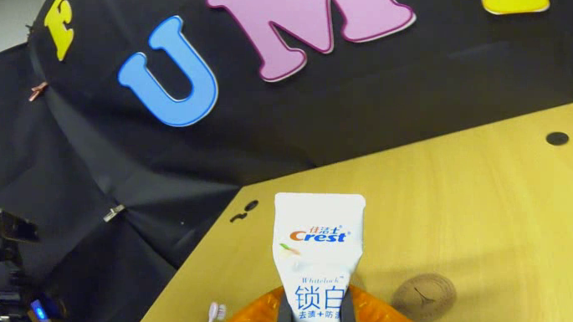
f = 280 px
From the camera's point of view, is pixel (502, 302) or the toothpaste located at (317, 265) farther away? pixel (502, 302)
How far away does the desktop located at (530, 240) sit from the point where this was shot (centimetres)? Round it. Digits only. 23
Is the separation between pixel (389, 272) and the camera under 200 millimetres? no
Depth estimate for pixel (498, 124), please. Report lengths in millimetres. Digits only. 486
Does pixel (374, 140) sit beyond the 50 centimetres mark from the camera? yes
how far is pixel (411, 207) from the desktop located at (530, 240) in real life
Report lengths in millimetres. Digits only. 241
